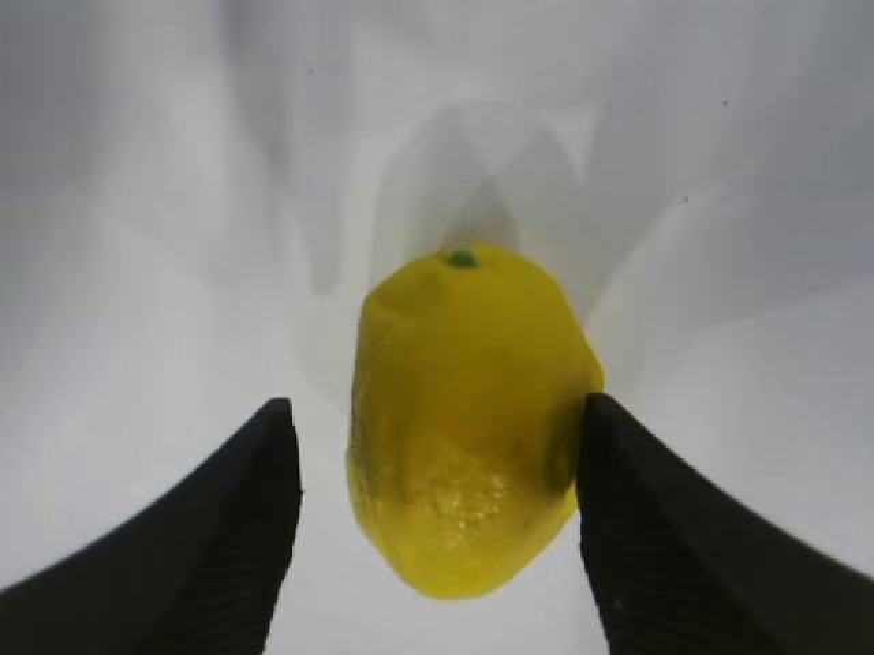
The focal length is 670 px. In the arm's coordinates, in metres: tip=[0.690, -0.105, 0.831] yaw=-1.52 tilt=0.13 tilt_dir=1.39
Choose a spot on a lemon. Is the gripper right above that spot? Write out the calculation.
Lemon: at (464, 425)
Going straight down, the gripper lands at: (433, 443)
Error right in the picture: about 0.006 m
Error up in the picture: about 0.007 m
Picture right, in the arm's axes = (cos(yaw), sin(yaw)) = (cos(-1.52), sin(-1.52)) = (0.051, -0.999)
Picture up, in the arm's axes = (-sin(yaw), cos(yaw)) = (0.999, 0.051)
Move = error right * picture right + error up * picture up = 0.006 * (0.051, -0.999) + 0.007 * (0.999, 0.051) = (0.007, -0.006) m
Goal = tip + move = (0.690, -0.105) + (0.007, -0.006) = (0.697, -0.111) m
Length of the move = sqrt(0.007^2 + (-0.006)^2) = 0.009 m
Lined up (within 0.02 m)? 0.009 < 0.02, so yes
